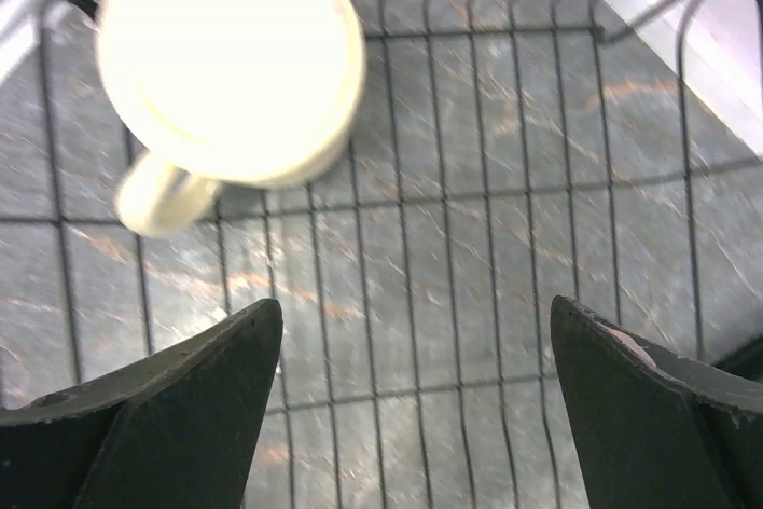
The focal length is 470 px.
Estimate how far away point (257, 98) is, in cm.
18.2
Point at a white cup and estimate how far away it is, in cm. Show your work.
Pixel: (233, 66)
Edges: (119, 114), (355, 114)
Size in pixels = 355 - 119 = 236 px
Physical size ≈ 9.0 cm
Depth = focal length × physical size / size in pixels = 470 × 9.0 / 236 = 17.9 cm
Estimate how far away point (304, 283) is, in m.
0.29
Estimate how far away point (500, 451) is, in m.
0.31
